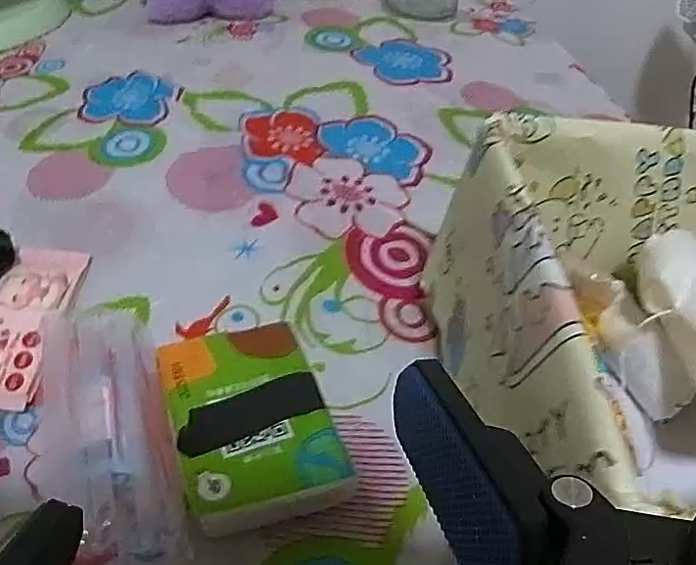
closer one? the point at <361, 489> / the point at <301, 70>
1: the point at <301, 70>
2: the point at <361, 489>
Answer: 2
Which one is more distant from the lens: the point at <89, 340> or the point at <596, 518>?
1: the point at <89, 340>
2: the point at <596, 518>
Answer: 1
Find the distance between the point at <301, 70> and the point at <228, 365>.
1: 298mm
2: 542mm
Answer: 1
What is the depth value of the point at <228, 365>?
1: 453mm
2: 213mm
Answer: 2
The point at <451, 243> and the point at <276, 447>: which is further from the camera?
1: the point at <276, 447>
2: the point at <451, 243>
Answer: 2
